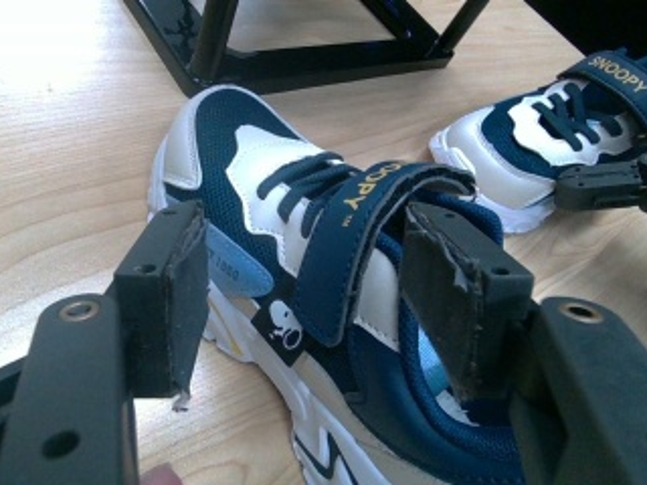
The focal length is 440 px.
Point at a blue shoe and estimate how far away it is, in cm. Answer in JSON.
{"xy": [310, 318], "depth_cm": 13.3}
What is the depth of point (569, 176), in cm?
26.3
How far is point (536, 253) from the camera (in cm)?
30.1
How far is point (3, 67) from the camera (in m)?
0.226
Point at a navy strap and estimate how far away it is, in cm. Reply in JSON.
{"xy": [373, 192], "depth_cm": 12.1}
